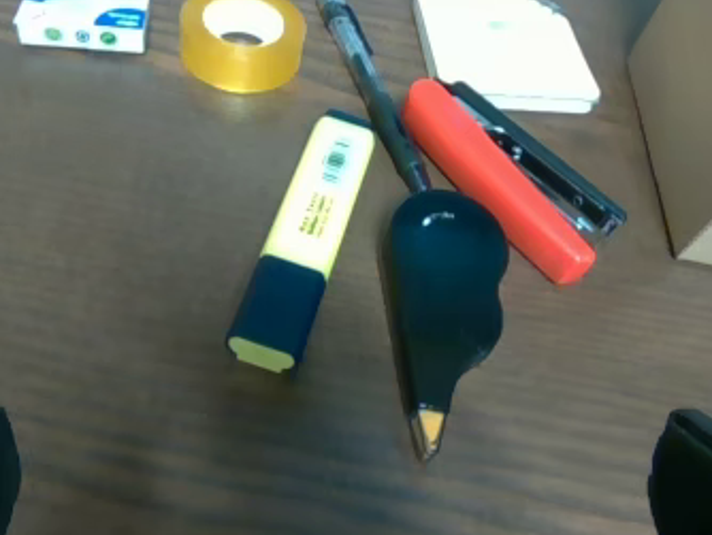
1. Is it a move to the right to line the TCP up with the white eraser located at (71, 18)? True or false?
false
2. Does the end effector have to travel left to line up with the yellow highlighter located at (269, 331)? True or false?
true
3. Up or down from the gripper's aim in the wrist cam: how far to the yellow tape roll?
0.007 metres up
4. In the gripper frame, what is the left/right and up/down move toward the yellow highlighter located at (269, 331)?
0.018 metres left; 0.059 metres down
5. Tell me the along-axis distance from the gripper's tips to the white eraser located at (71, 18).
around 0.225 metres
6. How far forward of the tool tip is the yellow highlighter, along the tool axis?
around 0.106 metres
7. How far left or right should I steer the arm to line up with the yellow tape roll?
0.039 metres left
